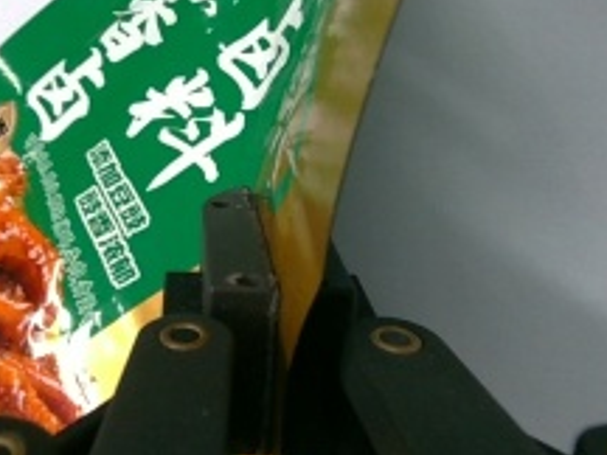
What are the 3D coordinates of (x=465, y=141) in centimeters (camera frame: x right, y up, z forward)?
(3.1, 1.7, 12.8)

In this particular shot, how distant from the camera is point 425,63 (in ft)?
0.451

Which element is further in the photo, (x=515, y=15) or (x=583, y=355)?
(x=515, y=15)

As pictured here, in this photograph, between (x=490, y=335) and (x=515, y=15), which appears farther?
(x=515, y=15)

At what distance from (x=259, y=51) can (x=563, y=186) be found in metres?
0.062

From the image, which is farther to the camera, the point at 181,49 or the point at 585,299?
the point at 181,49

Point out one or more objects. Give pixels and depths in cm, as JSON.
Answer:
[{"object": "packet", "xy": [161, 94], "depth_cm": 14.5}]

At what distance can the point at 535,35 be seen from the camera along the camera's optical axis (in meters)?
0.131

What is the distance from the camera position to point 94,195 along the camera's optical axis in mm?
142

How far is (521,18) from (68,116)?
107 millimetres

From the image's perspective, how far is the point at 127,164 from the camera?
0.466 ft

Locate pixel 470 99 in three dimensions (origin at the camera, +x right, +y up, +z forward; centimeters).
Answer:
(3.3, 2.6, 13.1)

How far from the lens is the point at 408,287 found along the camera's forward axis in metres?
0.122

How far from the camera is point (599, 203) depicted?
0.115m

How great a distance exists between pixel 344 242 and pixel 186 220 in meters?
0.033

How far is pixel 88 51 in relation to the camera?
154mm

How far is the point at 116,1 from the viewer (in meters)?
0.158
